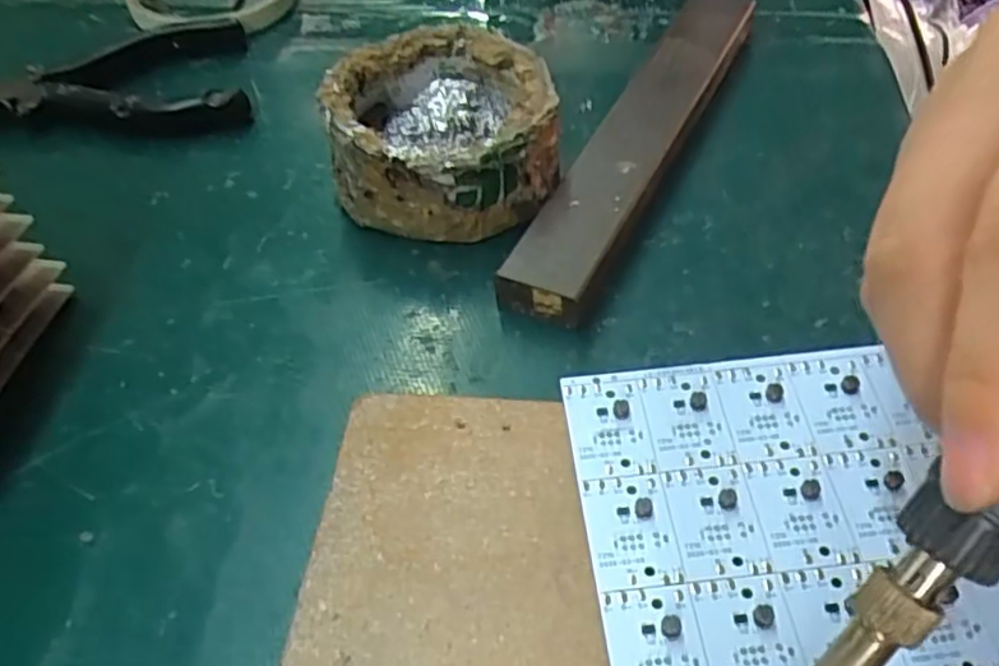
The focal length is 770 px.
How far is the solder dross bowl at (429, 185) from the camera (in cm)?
28.8
